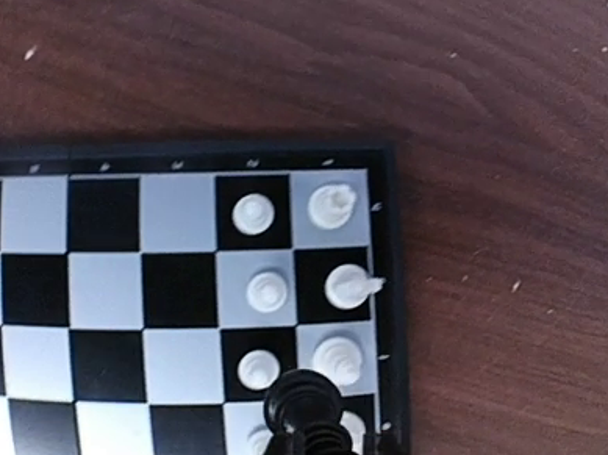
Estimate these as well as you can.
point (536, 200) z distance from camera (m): 0.251
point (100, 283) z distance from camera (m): 0.209
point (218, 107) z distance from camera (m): 0.237
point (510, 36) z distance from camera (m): 0.258
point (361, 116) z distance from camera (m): 0.245
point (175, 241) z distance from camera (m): 0.214
